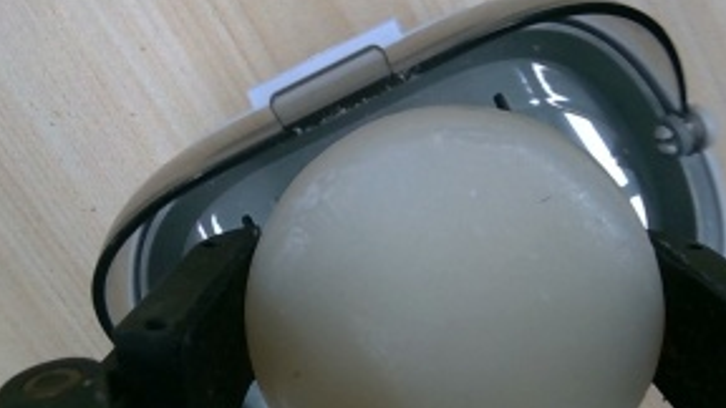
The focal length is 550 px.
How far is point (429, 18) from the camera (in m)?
0.150
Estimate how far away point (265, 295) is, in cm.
8.1
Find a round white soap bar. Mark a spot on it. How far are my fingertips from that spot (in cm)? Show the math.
Where the fingertips would meet: at (440, 260), depth: about 11.2 cm
Round white soap bar: at (455, 288), depth: about 7.6 cm
Ahead = object depth - fingertip depth = 7.6 - 11.2 = -3.6 cm
Right of the fingertips: about -0.1 cm
Down from the fingertips: about 0.2 cm
Straight-line distance = sqrt(ahead^2 + right^2 + down^2) = sqrt((-3.6)^2 + (-0.1)^2 + 0.2^2) = 3.6 cm
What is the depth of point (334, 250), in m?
0.076
